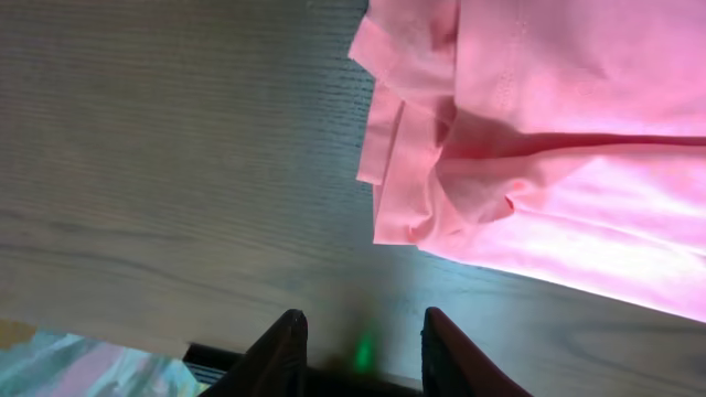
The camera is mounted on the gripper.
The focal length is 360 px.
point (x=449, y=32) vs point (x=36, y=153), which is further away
point (x=36, y=153)
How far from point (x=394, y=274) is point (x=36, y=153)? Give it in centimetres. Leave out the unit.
26.7
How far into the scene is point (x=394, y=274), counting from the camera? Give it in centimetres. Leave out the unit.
24.9
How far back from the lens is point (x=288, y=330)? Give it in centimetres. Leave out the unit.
7.8
